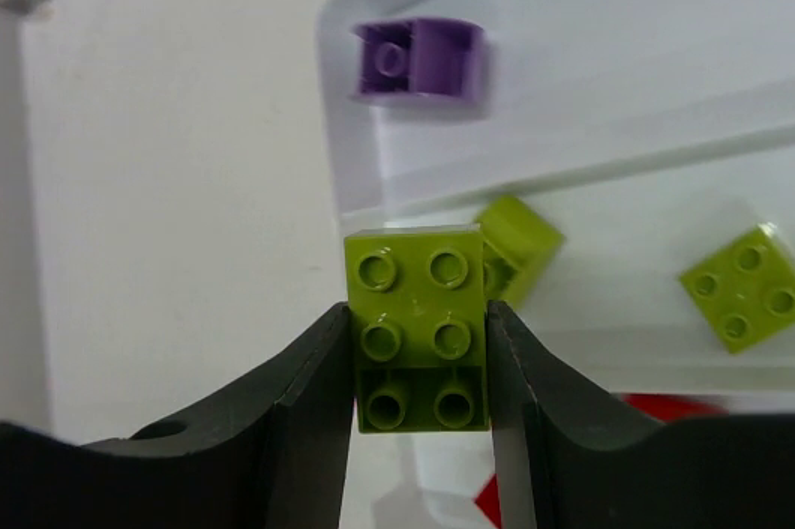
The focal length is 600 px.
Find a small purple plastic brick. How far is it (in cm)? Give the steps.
Position in the image: (416, 60)
Edge pixels: (361, 59), (480, 61)
Apparent size = √((480 − 361)² + (61 − 59)²) = 119 px
Real size ≈ 5.1 cm
Depth = focal length × real size ÷ apparent size = 600 × 5.1 ÷ 119 = 25.7 cm
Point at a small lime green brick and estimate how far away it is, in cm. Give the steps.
Position in the image: (749, 286)
Edge pixels: (707, 320), (794, 264)
Apparent size = √((794 − 707)² + (320 − 264)²) = 103 px
Real size ≈ 3.2 cm
Depth = focal length × real size ÷ apparent size = 600 × 3.2 ÷ 103 = 18.6 cm
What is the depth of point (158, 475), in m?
0.05
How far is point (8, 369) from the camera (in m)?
0.60
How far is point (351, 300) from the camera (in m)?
0.14
